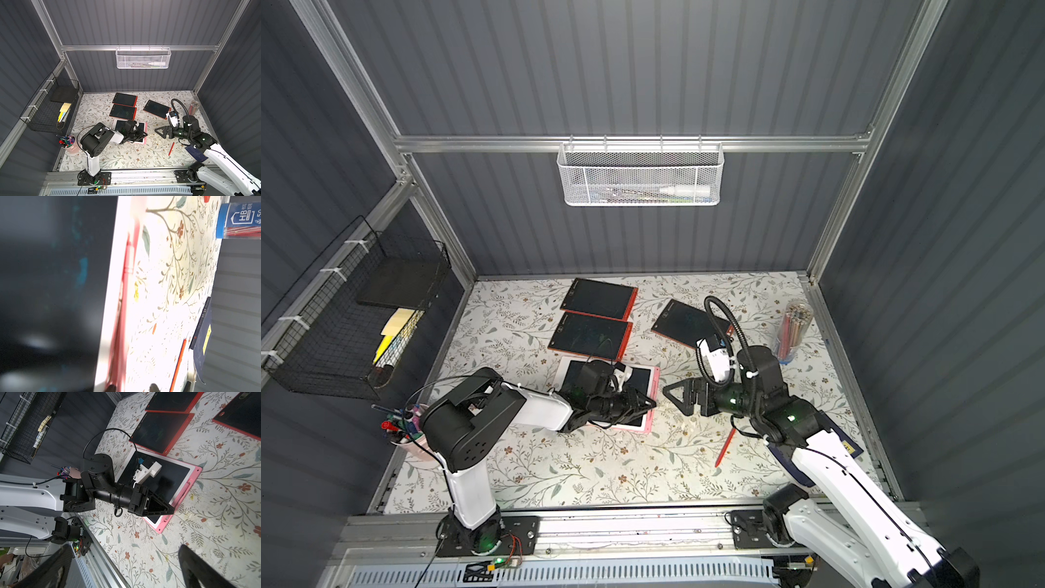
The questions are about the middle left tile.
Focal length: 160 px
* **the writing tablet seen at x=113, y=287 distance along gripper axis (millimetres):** 10
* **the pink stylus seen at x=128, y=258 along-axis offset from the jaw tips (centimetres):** 2.4
